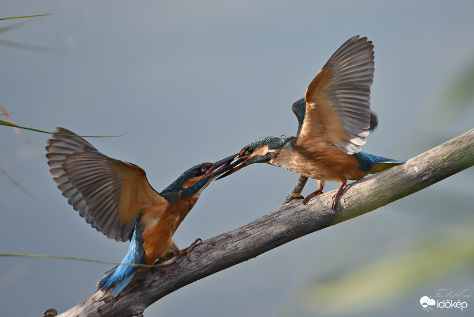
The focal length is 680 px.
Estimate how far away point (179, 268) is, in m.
0.586
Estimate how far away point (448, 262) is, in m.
0.281
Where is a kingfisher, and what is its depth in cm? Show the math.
Pixel: (126, 200)
Edges: (46, 154), (195, 243)
Size in pixels = √((195 - 46)² + (243 - 154)²) = 174 px
Actual size ≈ 14.6 cm
Distance = focal length × actual size / size in pixels = 680 × 14.6 / 174 = 57.1 cm
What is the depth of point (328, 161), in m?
0.606
